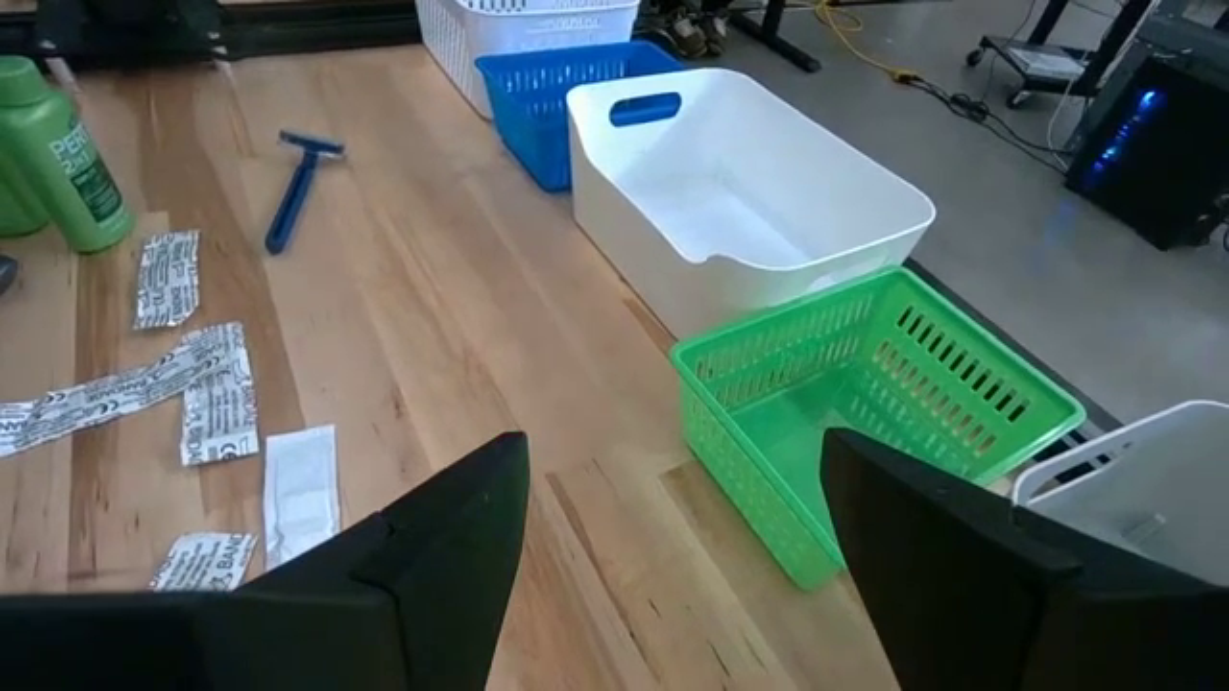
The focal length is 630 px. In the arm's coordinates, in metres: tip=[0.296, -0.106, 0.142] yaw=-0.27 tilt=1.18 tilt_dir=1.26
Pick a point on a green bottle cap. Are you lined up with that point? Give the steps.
Green bottle cap: at (24, 85)
Spot straight below the gripper: below the picture
Gap right in the picture ≈ -0.296 m
Gap up in the picture ≈ 0.234 m
Picture right, in the arm's axes = (cos(yaw), sin(yaw)) = (cos(-0.27), sin(-0.27)) = (0.964, -0.267)
Picture up, in the arm's axes = (-sin(yaw), cos(yaw)) = (0.267, 0.964)
Move = gap right × picture right + gap up × picture up = -0.296 × (0.964, -0.267) + 0.234 × (0.267, 0.964) = (-0.223, 0.305) m
New position = tip + move = (0.296, -0.106) + (-0.223, 0.305) = (0.073, 0.199) m
Length of the move = √((-0.223)² + 0.305²) = 0.378 m
Lined up (within 0.02 m)? 0.378 ≥ 0.02, so no
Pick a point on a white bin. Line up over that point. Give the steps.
White bin: at (740, 212)
Spot straight below the gripper: below the picture
Gap right in the picture ≈ 0.084 m
Gap up in the picture ≈ 0.324 m
Picture right, in the arm's axes = (cos(yaw), sin(yaw)) = (cos(-0.27), sin(-0.27)) = (0.964, -0.267)
Picture up, in the arm's axes = (-sin(yaw), cos(yaw)) = (0.267, 0.964)
Move = gap right × picture right + gap up × picture up = 0.084 × (0.964, -0.267) + 0.324 × (0.267, 0.964) = (0.167, 0.290) m
New position = tip + move = (0.296, -0.106) + (0.167, 0.290) = (0.463, 0.184) m
Length of the move = √(0.167² + 0.290²) = 0.335 m
Lined up already (within 0.02 m)? 0.335 ≥ 0.02, so no
